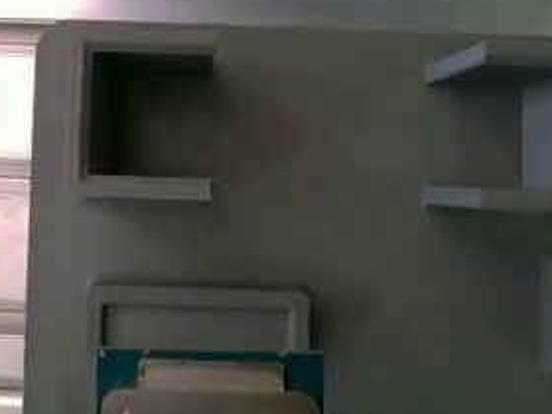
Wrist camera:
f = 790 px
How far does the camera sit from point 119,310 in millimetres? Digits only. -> 202
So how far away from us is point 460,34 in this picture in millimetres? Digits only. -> 224
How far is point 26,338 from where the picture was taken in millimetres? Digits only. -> 208
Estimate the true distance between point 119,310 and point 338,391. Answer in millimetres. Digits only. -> 65
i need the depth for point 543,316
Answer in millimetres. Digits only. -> 228
